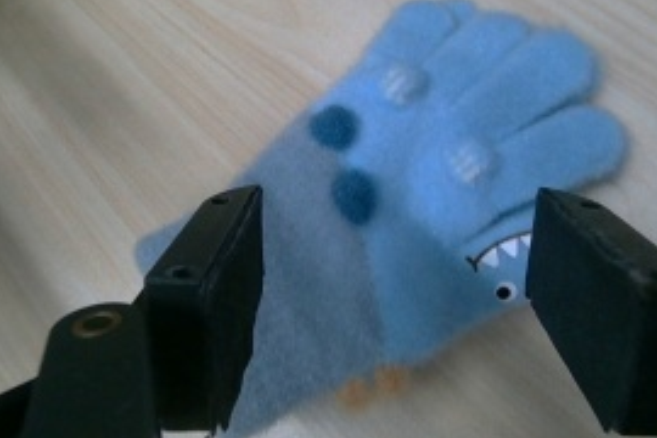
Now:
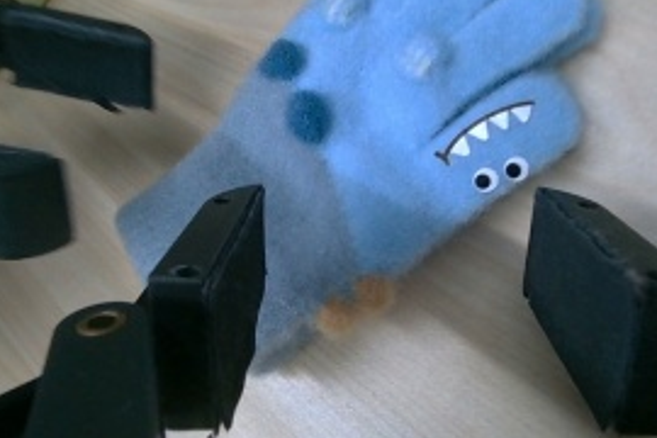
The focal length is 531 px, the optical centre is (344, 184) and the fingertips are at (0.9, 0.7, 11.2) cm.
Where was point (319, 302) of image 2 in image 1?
[342, 382]
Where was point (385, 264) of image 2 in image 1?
[408, 354]
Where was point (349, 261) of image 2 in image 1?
[375, 347]
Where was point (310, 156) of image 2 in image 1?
[349, 234]
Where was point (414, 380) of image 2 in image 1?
out of view
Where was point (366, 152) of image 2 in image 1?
[403, 240]
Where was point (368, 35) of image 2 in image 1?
[422, 121]
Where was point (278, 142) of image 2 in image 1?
[315, 205]
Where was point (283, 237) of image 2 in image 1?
[313, 308]
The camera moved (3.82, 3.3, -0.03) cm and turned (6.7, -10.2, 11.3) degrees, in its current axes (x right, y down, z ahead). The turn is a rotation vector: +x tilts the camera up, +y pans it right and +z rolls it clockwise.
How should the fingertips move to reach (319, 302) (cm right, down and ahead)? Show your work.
Same point in image 1: (342, 382)
Lens distortion: small
With the camera's turn undone = (342, 382) rotated by (-6.7, 10.2, -11.3) degrees = (488, 448)
Shift in x = 488 - 319 = 169 px
Pixels from centre = 488 - 344 = 144 px
Depth = (focal length * move right - pixels from centre * move ahead) / shift = (531 * 3.82 - 144 * (-0.03)) / 169 = (2028.42 - (-4.32)) / 169 = 2032.74 / 169 = 12.0 cm
Right of the camera = (x - centre x) * depth / focal length = (319 - 344) * 12.0 / 531 = -0.6 cm
Down from the camera = (y - centre y) * depth / focal length = (302 - 184) * 12.0 / 531 = 2.7 cm
Offset = (right, down, depth) - fingertips = (-0.6, 2.7, 12.0) - (0.9, 0.7, 11.2) = (-1.5, 2.0, 0.8) cm
Between the fingers? no
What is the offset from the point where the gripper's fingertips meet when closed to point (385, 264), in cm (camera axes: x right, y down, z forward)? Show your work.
Same point in image 1: (408, 354)
Lens distortion: small
With the camera's turn undone = (408, 354) rotated by (-6.7, 10.2, -11.3) degrees = (554, 407)
Shift in x = 554 - 385 = 169 px
Pixels from centre = 554 - 344 = 210 px
Depth = (focal length * move right - pixels from centre * move ahead) / shift = (531 * 3.82 - 210 * (-0.03)) / 169 = (2028.42 - (-6.3)) / 169 = 2034.72 / 169 = 12.0 cm
Right of the camera = (x - centre x) * depth / focal length = (385 - 344) * 12.0 / 531 = 0.9 cm
Down from the camera = (y - centre y) * depth / focal length = (264 - 184) * 12.0 / 531 = 1.8 cm
Offset = (right, down, depth) - fingertips = (0.9, 1.8, 12.0) - (0.9, 0.7, 11.2) = (0.0, 1.1, 0.8) cm
Between the fingers? maybe
